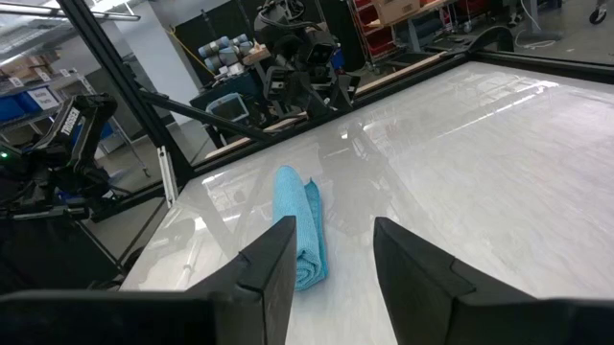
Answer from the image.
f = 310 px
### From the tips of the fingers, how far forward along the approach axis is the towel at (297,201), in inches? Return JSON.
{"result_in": 9.2}

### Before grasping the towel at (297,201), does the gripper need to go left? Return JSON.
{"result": true}

